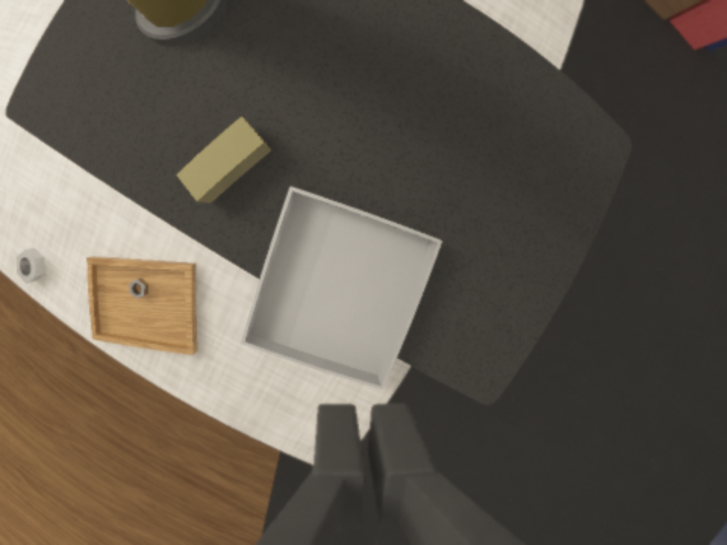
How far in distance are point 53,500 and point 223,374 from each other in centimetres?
36.7

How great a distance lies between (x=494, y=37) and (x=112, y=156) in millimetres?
378

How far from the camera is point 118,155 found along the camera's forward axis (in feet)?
0.89

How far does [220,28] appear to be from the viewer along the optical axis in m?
0.26

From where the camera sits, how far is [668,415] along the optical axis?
1183 mm

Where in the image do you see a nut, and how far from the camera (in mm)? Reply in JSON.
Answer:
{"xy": [143, 285], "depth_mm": 284}

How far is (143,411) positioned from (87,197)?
50.8 cm

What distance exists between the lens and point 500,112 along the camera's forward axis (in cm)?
29.5

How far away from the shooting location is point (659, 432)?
46.96 inches

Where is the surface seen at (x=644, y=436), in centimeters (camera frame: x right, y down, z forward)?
(127.0, 71.7, 118.2)

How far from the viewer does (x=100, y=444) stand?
45.5 cm

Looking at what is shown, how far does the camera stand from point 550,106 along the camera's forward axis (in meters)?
0.30

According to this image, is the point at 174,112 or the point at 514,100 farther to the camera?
the point at 514,100

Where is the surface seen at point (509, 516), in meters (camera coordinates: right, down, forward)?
(0.612, 0.976, 1.169)

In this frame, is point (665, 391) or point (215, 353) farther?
point (665, 391)

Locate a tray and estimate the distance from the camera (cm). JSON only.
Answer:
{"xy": [338, 288], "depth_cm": 30.4}

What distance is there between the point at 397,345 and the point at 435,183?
0.14m

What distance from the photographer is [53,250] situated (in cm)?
28.0

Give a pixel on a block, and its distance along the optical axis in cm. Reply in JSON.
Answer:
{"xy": [223, 161], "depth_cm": 25.1}
